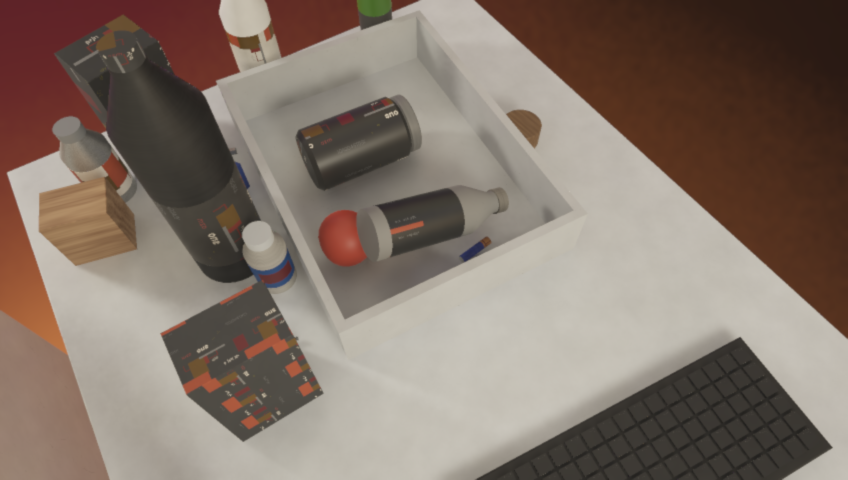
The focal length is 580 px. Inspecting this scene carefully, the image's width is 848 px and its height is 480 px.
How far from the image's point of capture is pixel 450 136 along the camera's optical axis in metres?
0.795

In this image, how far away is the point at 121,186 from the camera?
72.5cm

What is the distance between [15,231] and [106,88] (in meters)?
1.160

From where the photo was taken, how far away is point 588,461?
0.557 m

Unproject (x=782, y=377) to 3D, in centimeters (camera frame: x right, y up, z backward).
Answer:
(38.3, -14.7, -61.6)

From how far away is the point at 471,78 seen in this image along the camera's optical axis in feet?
2.467

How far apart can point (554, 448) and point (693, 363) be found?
0.180m

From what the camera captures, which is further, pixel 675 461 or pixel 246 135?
pixel 246 135

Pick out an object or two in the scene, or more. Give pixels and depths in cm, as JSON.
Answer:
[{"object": "battery", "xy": [475, 249], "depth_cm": 68.8}]

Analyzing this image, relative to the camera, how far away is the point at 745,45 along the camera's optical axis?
6.188 ft

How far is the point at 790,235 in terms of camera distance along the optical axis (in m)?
1.502

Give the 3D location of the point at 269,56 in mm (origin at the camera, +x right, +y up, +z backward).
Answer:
(-210, 250, -786)

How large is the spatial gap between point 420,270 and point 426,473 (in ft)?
0.742

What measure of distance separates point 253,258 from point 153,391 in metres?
0.177

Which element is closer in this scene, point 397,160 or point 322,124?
point 322,124

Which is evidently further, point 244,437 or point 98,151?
point 98,151

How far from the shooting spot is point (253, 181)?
2.496 feet

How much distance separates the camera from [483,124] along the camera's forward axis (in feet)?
2.504
